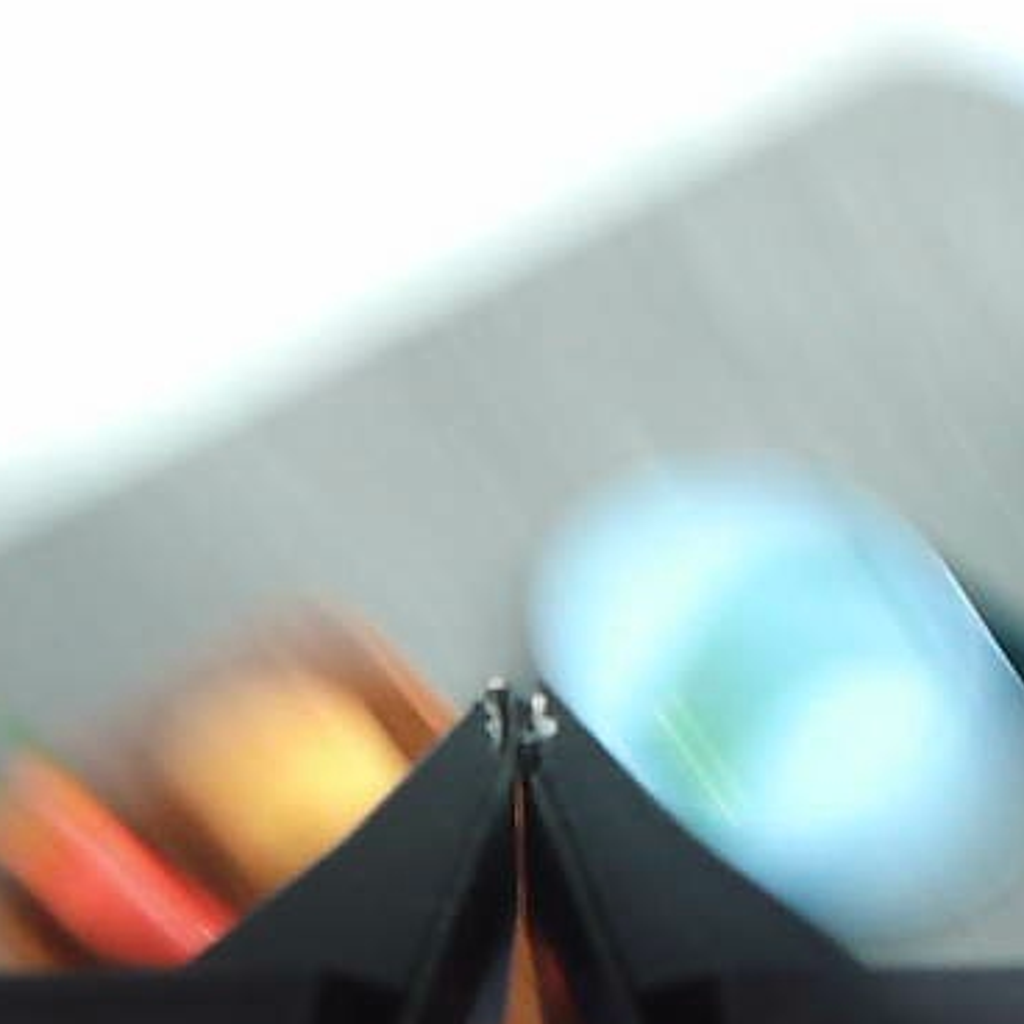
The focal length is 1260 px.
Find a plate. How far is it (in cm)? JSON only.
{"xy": [788, 697], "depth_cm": 58.6}
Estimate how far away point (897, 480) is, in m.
0.693
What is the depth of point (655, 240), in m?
0.867
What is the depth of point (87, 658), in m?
0.632
